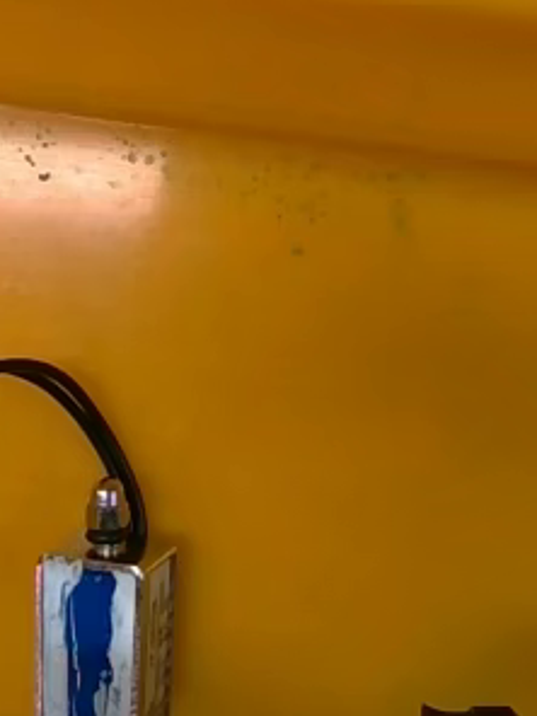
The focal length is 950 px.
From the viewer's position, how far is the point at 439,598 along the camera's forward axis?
14.5 cm

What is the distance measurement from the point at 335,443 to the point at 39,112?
0.211 ft

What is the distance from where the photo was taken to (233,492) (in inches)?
5.56

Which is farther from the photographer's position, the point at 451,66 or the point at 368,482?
the point at 368,482

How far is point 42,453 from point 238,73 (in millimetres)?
67

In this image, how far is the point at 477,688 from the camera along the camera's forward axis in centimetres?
14.7

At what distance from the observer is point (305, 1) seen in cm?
7.5

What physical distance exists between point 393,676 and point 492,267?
0.204 feet

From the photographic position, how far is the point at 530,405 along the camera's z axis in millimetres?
142

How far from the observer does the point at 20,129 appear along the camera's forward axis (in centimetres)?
13.3

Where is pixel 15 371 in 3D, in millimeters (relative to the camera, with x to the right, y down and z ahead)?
(-35, 2, 131)

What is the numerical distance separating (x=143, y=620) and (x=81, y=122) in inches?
2.74

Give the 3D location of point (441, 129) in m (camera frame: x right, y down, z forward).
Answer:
(0.021, -0.028, 0.115)

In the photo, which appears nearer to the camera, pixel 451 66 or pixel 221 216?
pixel 451 66

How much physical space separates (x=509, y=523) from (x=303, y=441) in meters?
0.033

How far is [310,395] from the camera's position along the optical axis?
140 mm

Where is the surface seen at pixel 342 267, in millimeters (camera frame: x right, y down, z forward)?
(11, -13, 138)

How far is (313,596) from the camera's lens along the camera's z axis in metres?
0.144

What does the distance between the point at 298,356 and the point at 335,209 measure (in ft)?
0.072

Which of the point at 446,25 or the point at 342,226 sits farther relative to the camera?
the point at 342,226

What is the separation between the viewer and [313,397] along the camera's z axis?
140 millimetres
